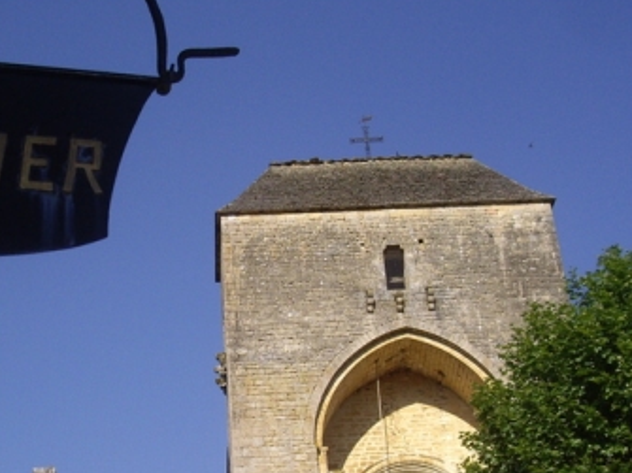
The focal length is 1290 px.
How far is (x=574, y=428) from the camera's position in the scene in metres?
15.4

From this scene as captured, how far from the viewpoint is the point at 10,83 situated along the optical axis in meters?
3.30

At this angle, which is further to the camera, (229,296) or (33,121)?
(229,296)

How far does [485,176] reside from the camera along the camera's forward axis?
23.9 metres

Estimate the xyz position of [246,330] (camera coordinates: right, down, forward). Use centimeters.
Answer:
(-114, 154, 2112)

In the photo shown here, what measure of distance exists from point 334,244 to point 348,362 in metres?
2.26

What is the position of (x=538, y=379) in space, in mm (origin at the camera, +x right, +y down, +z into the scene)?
(2821, 1833, 16747)

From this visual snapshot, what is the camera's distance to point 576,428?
15350 mm

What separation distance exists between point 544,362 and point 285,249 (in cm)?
655

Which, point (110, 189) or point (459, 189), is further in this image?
point (459, 189)

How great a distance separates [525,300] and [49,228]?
18.7m

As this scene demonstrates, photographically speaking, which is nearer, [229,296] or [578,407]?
[578,407]

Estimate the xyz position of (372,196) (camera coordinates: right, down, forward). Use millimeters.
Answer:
(974, -684, 22850)

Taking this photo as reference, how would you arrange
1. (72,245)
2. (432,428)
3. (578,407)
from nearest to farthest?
1. (72,245)
2. (578,407)
3. (432,428)

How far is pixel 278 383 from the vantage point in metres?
20.7

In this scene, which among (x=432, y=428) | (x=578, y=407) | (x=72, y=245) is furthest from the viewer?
(x=432, y=428)

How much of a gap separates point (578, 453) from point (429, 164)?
32.6 ft

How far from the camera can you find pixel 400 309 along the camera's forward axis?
70.4 ft

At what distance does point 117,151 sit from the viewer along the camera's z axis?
11.4 ft

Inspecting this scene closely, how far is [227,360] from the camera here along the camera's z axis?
20955 millimetres

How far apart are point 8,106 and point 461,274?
1882cm

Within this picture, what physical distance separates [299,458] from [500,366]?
11.7 ft

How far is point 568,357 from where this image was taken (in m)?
16.3
